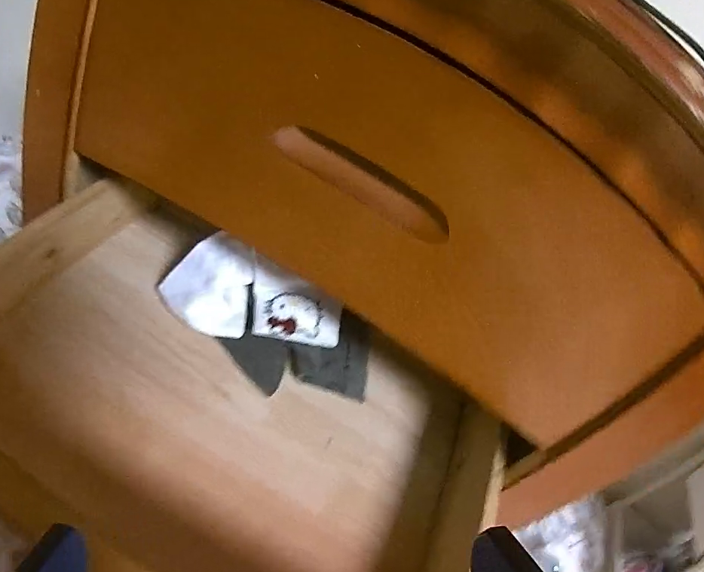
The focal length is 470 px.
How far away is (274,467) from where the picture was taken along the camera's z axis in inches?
11.33

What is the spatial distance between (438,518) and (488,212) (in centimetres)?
22.7

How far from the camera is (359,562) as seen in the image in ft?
0.874

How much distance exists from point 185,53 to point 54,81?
0.331 ft

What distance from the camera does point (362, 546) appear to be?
0.276m

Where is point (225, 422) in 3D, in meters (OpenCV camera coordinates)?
(-0.085, 0.091, 0.294)

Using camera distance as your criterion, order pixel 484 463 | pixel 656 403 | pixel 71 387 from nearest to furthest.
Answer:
pixel 656 403, pixel 71 387, pixel 484 463

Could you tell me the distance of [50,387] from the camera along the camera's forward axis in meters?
0.246

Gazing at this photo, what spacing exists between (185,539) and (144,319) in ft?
0.546

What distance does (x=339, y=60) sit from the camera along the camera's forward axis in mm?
201

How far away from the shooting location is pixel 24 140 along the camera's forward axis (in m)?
0.266

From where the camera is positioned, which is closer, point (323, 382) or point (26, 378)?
point (26, 378)

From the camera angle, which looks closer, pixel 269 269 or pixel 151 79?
pixel 151 79

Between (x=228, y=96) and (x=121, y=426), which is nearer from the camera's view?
(x=228, y=96)

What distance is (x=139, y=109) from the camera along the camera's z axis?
241 mm

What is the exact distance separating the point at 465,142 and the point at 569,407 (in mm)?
164

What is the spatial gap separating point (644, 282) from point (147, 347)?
31.5 cm

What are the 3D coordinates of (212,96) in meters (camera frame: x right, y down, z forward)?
(-0.069, -0.105, 0.227)

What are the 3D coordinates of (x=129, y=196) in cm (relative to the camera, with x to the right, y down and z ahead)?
(-18.0, -8.2, 35.1)

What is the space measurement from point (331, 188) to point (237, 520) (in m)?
0.203

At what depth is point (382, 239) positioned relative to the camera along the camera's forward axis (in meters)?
0.244

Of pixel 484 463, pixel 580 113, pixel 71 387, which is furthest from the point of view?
pixel 484 463

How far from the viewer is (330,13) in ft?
0.617
